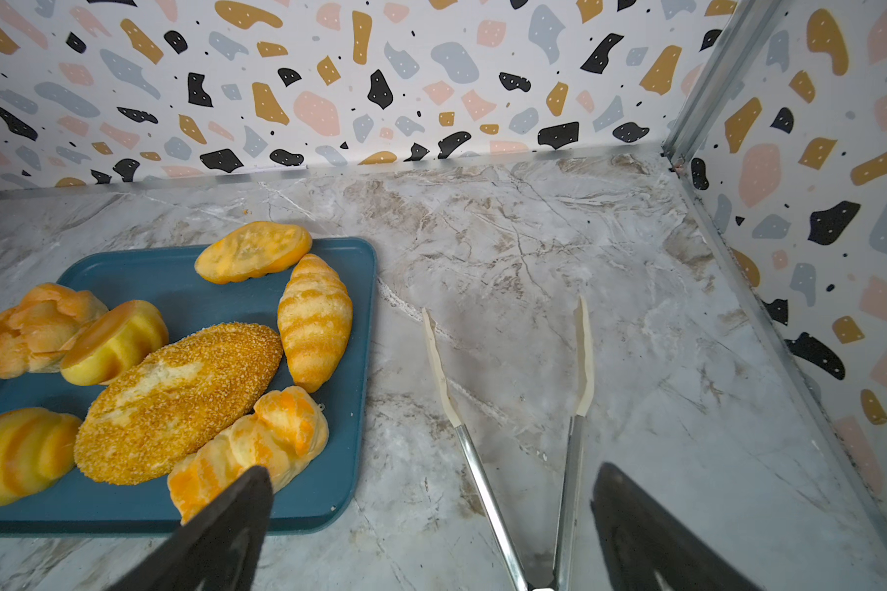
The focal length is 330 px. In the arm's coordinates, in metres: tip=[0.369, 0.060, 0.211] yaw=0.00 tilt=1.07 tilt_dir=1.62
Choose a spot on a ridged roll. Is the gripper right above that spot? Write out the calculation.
Ridged roll: pixel (253, 444)
Spot straight below the gripper: (451, 514)
Gap right in the picture ≈ -0.141 m
Gap up in the picture ≈ 0.040 m
Picture right, in the arm's axes = (cos(yaw), sin(yaw)) = (cos(0.00), sin(0.00)) = (1.000, 0.000)
Picture up, in the arm's axes = (-sin(yaw), cos(yaw)) = (0.000, 1.000)
Move = gap right * picture right + gap up * picture up = -0.141 * (1.000, 0.000) + 0.040 * (0.000, 1.000) = (-0.141, 0.040) m
New position = tip + move = (0.369, 0.060) + (-0.141, 0.040) = (0.228, 0.100) m
Length of the move = sqrt((-0.141)^2 + 0.040^2) = 0.147 m
Lined up (within 0.02 m)? 0.147 >= 0.02, so no
